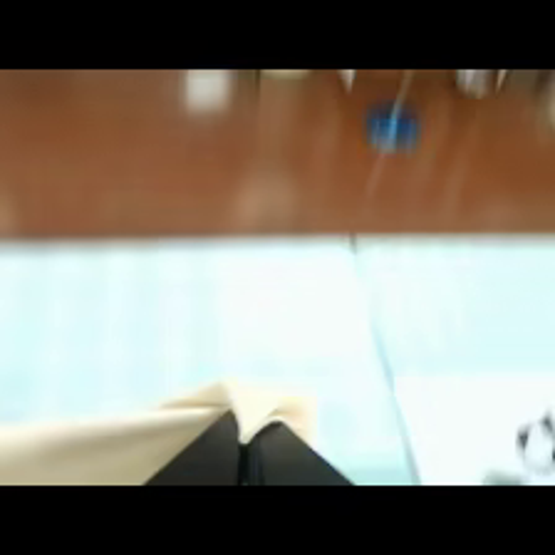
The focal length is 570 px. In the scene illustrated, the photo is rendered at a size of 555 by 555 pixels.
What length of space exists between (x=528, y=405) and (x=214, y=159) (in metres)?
0.62

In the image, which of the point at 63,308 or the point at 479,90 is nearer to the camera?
the point at 63,308

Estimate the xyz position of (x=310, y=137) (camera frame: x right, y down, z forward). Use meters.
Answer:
(0.129, -0.315, 1.045)

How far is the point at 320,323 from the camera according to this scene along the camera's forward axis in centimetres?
80.3

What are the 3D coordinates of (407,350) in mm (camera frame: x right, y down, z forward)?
(231, 59, 788)

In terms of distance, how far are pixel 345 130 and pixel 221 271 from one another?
0.42 m

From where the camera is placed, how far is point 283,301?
2.693 feet

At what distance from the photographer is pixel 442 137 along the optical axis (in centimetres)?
107.8

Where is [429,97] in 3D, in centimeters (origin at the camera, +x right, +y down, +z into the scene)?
(38.2, -42.6, 115.2)

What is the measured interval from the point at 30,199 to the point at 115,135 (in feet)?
0.67

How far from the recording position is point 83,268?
0.82 metres

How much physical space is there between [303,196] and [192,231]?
0.672 feet

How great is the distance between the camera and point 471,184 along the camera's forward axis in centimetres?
100.8

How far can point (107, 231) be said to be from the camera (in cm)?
87.0

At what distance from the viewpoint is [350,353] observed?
777 millimetres

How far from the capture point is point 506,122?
112.4 cm

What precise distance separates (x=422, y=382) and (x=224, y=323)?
0.28 metres

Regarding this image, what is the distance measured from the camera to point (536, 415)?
0.74m

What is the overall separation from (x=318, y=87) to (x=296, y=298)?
1.760 feet

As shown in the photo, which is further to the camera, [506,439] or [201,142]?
[201,142]
